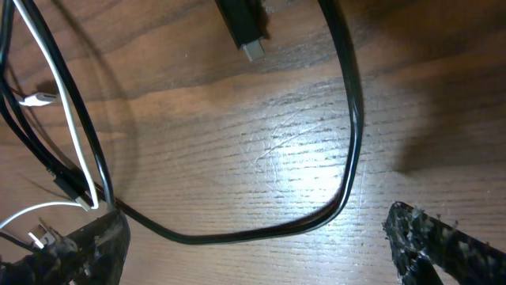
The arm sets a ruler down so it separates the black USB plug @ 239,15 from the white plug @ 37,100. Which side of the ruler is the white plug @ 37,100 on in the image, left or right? left
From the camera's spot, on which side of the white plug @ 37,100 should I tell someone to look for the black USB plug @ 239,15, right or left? right
